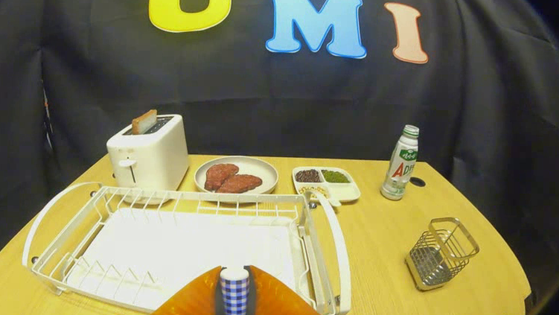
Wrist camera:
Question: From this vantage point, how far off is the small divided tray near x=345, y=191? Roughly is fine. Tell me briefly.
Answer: Maybe 22 in.

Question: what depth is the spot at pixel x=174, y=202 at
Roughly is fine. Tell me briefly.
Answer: Estimated at 19 in.

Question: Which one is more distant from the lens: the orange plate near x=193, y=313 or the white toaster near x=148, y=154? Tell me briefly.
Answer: That's the white toaster.

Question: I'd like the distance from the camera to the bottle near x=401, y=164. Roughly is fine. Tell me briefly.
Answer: Around 20 in.

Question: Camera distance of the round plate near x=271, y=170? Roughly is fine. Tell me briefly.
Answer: Estimated at 24 in.

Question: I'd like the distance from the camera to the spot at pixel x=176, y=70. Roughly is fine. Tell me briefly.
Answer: That's 27 in.

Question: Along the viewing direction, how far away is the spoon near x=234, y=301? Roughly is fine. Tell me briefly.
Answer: Depth: 4 in.

